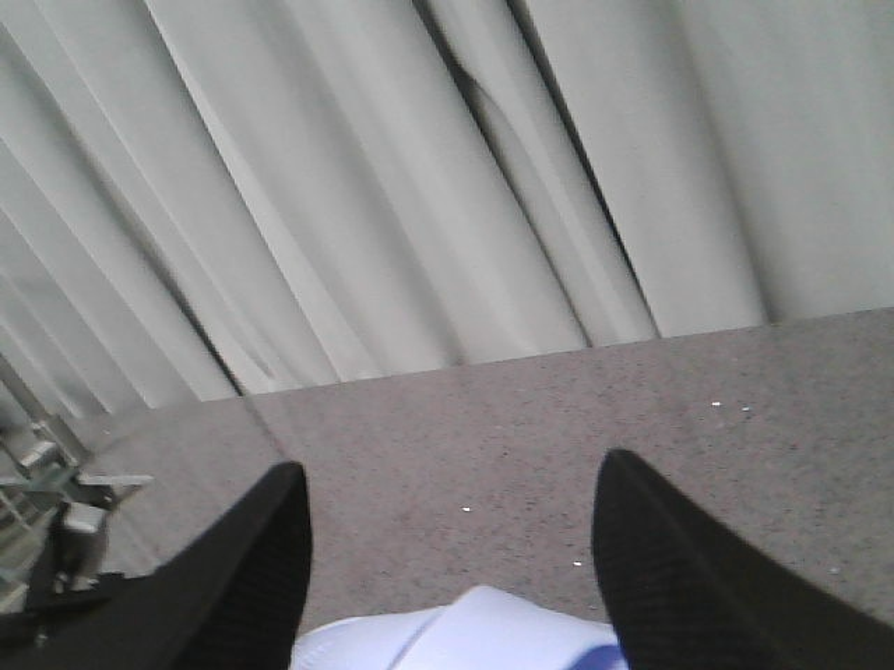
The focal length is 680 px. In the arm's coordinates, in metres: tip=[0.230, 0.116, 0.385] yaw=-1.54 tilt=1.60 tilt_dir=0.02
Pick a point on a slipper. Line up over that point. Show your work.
Slipper: pixel (461, 635)
Where the gripper would land: below the image
Gap right in the image ~ -0.076 m
Gap up in the image ~ 0.157 m
Image right, in the arm's axes = (cos(yaw), sin(yaw)) = (cos(-1.54), sin(-1.54)) = (0.031, -1.000)
Image up, in the arm's axes = (-sin(yaw), cos(yaw)) = (1.000, 0.031)
Move = gap right * image right + gap up * image up = -0.076 * (0.031, -1.000) + 0.157 * (1.000, 0.031) = (0.155, 0.081) m
New position = tip + move = (0.230, 0.116) + (0.155, 0.081) = (0.385, 0.197) m
Length of the move = sqrt(0.155**2 + 0.081**2) = 0.175 m
Lined up to begin with (within 0.02 m)? 0.175 >= 0.02, so no
